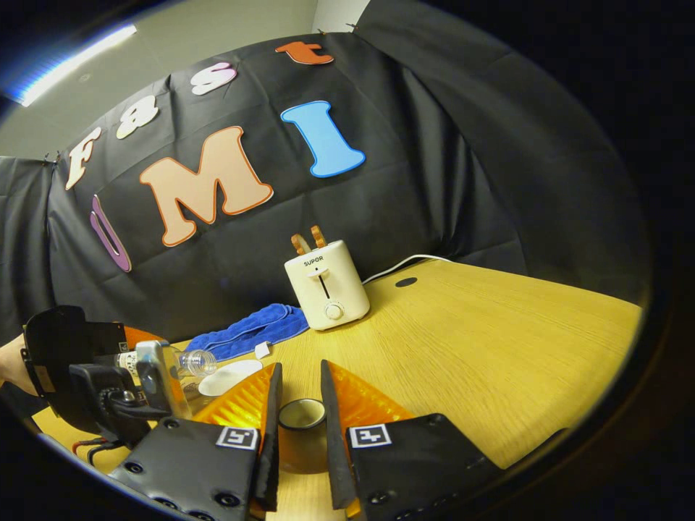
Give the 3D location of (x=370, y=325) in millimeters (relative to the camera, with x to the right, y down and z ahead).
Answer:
(44, 131, 402)

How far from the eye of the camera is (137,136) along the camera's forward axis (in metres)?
0.504

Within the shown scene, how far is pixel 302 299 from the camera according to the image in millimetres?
434

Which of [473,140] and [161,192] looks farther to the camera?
[473,140]

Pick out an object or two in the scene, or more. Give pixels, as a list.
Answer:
- cup (303,446)
- white cord (423,256)

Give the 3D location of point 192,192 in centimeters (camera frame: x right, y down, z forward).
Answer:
(-47.5, -25.5, 58.0)

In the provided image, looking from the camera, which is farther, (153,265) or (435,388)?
(153,265)

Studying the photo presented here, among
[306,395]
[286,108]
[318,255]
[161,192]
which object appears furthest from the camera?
[286,108]

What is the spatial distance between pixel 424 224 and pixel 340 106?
55.1 cm

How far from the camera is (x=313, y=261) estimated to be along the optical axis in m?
0.417

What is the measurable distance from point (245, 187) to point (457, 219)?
2.250ft

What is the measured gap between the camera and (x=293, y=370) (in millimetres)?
299

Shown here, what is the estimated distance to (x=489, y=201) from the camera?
67.8 cm

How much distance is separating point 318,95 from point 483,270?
0.826m

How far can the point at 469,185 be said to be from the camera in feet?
2.224

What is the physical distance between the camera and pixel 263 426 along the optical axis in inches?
2.56

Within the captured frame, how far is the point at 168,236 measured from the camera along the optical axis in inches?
22.63

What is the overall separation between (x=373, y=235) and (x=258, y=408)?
0.645 m
